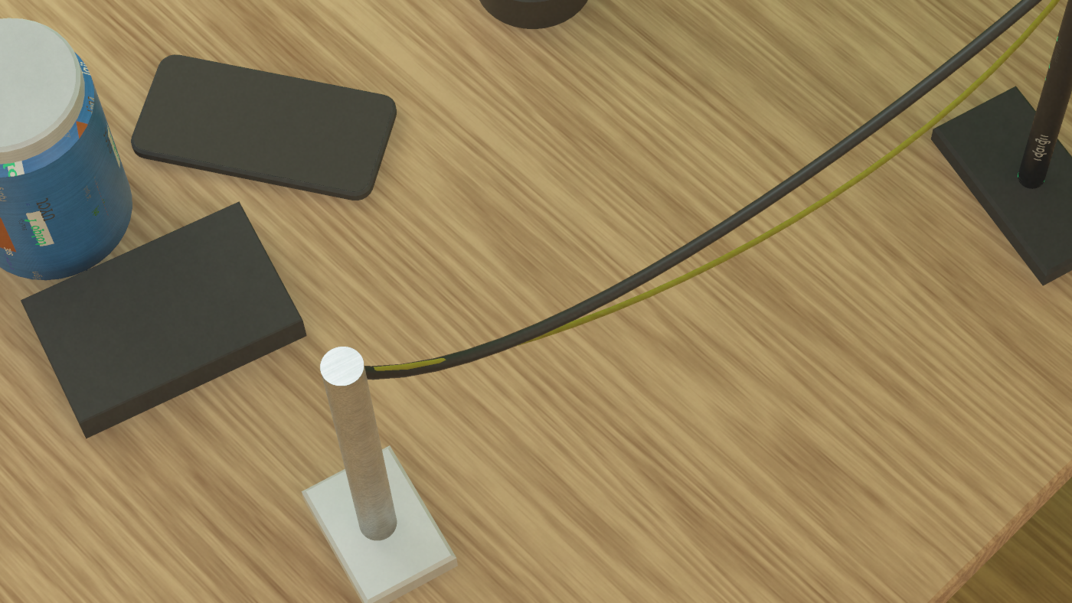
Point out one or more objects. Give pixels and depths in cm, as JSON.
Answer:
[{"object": "phone", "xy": [265, 127], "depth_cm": 136.7}]

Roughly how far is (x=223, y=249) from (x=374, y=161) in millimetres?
101

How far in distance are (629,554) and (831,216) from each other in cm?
23.0

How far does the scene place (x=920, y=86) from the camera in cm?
116.2

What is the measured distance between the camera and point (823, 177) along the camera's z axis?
1.35m

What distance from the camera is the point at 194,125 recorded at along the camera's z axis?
136.9 cm

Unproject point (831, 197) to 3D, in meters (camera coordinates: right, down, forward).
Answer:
(0.148, -0.052, 1.210)

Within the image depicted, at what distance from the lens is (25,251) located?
51.17 inches

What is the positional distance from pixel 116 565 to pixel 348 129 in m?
0.28

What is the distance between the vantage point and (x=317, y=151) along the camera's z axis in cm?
135.9

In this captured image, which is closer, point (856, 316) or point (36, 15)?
point (856, 316)

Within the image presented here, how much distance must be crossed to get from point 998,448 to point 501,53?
14.38 inches

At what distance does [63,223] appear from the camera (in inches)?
50.49

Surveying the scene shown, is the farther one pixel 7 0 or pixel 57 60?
pixel 7 0

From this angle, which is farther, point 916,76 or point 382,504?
point 916,76

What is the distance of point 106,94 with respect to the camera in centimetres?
139.1

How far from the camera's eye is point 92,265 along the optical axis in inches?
52.38

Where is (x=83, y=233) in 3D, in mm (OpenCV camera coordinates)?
(-243, -37, 1301)
